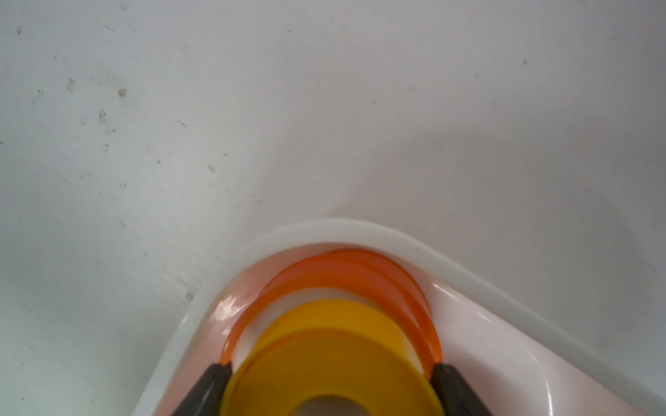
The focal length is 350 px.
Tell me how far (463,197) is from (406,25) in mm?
73

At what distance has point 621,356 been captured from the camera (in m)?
0.153

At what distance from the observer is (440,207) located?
0.499ft

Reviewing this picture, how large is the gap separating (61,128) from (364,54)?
14.9 centimetres

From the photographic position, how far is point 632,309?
0.495ft

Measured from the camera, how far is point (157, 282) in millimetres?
168

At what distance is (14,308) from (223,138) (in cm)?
13.7

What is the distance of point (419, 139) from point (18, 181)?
0.195 m

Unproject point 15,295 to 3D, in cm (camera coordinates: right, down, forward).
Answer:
(-16.1, 4.1, 17.6)

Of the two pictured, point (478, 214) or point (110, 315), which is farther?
point (110, 315)

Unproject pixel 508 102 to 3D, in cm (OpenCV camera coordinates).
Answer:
(7.4, -4.2, 14.6)

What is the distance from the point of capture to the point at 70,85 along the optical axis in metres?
0.161

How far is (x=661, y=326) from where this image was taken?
0.151 meters

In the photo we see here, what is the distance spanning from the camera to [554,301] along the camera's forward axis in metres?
0.153

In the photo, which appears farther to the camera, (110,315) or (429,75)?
(110,315)

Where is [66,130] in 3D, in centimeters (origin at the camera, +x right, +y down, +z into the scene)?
(-12.9, -3.5, 16.4)

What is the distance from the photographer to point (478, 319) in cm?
15.3

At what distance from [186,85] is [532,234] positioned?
0.164 metres

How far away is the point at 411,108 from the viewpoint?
0.149 m

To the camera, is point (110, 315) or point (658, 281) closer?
point (658, 281)

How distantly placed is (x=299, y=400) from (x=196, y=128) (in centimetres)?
12.2
